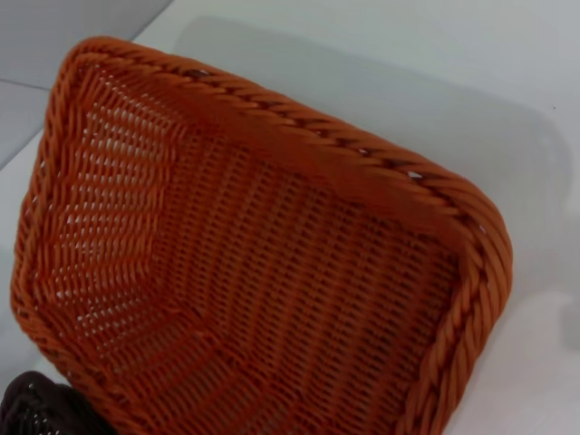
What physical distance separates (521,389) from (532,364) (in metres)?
0.014

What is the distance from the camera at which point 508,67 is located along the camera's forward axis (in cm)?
30.3

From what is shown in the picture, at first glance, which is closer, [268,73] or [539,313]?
[539,313]

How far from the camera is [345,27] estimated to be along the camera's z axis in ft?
1.185

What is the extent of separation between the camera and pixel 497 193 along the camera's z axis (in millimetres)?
300

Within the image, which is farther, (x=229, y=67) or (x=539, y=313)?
(x=229, y=67)

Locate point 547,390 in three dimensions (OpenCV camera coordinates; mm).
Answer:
(127, 87, 280)

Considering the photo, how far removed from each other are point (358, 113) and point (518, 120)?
0.097 m

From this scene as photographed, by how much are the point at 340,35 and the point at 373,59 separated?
1.25 inches

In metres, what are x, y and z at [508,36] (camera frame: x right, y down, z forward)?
(0.117, -0.100, 0.304)

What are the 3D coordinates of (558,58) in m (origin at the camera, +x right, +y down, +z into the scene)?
(0.137, -0.084, 0.290)

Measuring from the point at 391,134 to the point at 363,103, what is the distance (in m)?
0.029

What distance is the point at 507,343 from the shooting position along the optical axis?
0.958ft

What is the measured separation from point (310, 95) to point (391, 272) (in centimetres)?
13.4

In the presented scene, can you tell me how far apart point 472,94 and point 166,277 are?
0.252 metres

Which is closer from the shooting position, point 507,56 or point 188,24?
point 507,56

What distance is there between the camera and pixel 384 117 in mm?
341

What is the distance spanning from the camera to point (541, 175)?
29.1 cm

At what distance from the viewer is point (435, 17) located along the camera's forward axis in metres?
0.328

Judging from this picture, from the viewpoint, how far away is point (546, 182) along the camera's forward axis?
289mm

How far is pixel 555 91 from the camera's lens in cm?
29.0
